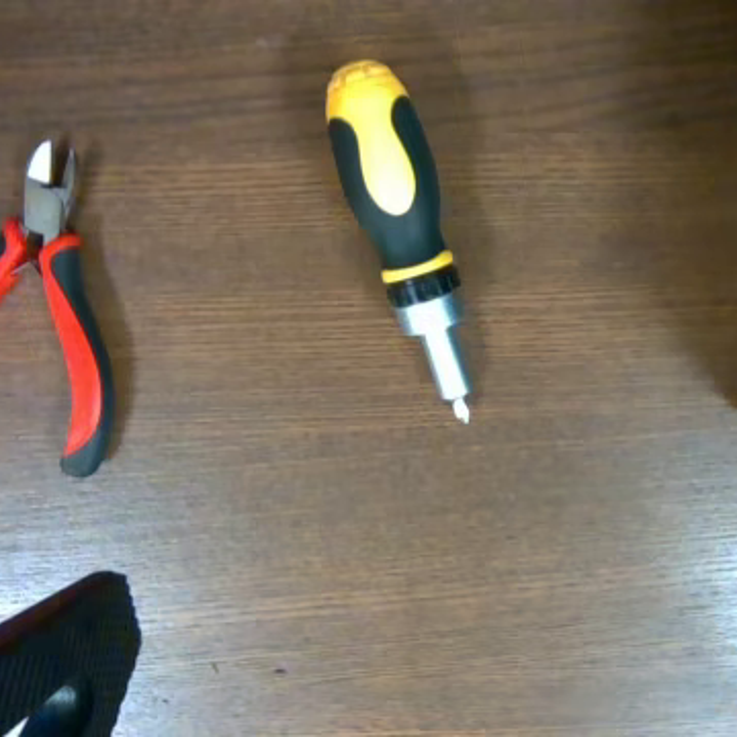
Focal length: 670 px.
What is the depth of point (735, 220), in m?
0.237
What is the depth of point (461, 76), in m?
0.225
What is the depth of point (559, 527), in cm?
25.0
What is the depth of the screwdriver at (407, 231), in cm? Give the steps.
Real span: about 11.9 cm
Opposite edges: (351, 64), (468, 414)
Apparent span = sqrt((468 - 351)^2 + (414 - 64)^2) = 369 px
Depth = focal length * real span / apparent span = 670 * 11.9 / 369 = 21.6 cm
